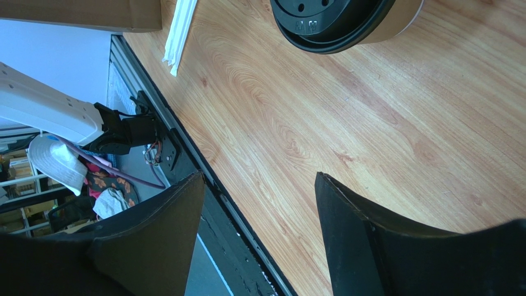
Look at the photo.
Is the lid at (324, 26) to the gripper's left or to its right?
right
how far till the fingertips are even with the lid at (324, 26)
68 millimetres
